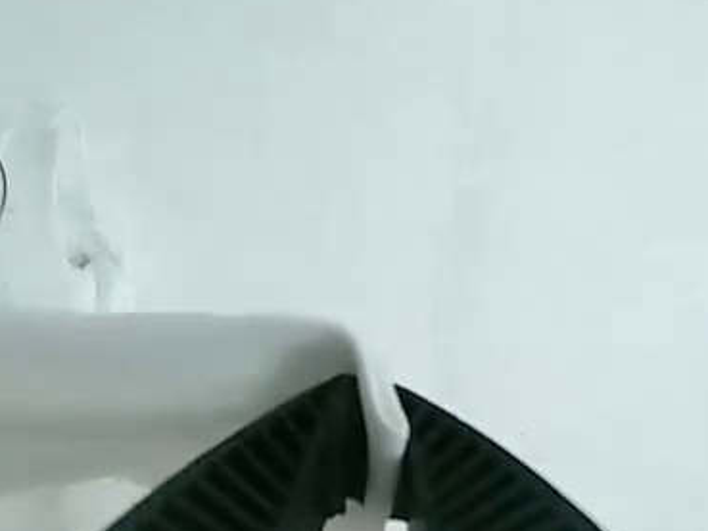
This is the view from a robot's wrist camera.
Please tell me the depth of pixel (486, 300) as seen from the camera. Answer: About 32.5 cm
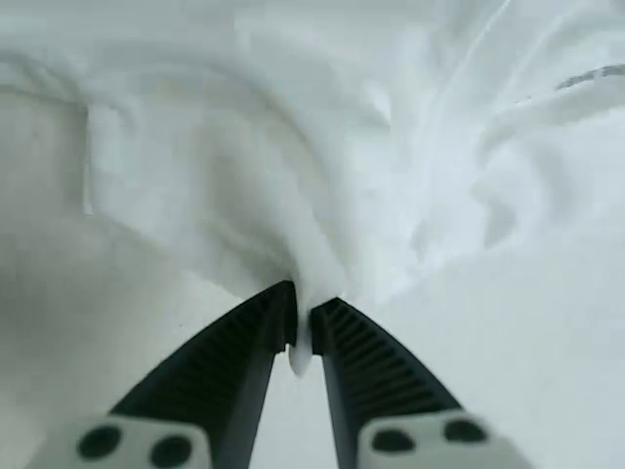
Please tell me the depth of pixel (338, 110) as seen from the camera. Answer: About 17.4 cm
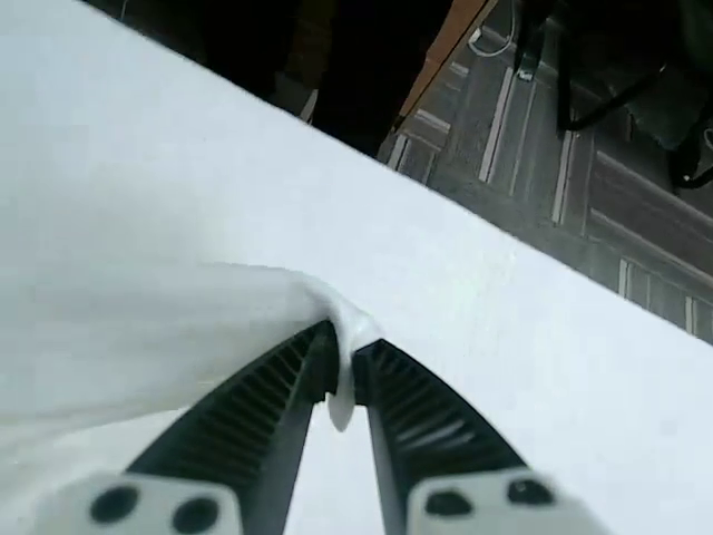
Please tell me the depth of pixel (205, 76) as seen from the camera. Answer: About 27.4 cm
